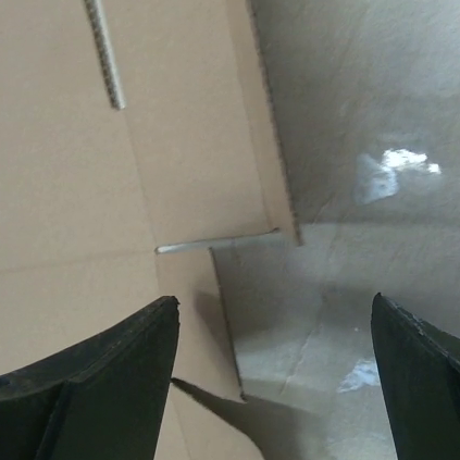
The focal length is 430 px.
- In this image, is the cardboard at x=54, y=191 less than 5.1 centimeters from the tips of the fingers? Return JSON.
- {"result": false}
